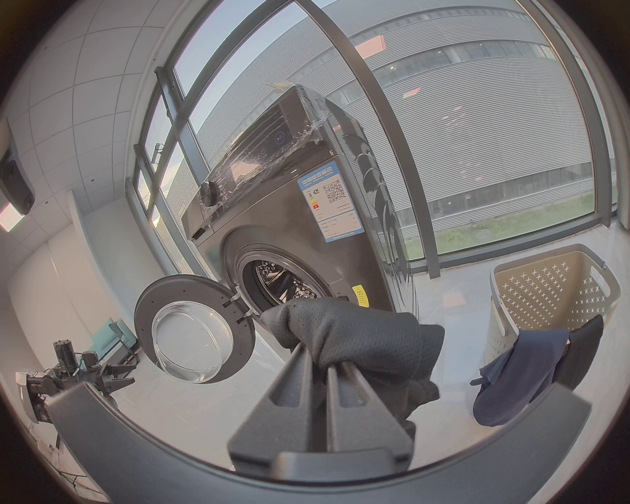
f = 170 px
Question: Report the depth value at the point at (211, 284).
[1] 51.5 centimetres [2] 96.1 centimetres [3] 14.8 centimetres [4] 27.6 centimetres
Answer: [1]

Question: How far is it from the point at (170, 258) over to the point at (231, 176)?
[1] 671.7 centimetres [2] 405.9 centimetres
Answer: [2]

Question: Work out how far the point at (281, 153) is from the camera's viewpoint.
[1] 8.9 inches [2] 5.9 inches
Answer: [1]

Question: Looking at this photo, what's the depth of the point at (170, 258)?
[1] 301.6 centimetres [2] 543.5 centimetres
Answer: [1]

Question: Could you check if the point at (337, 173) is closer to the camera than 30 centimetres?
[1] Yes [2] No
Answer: [1]

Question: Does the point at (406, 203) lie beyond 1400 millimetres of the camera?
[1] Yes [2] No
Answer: [2]

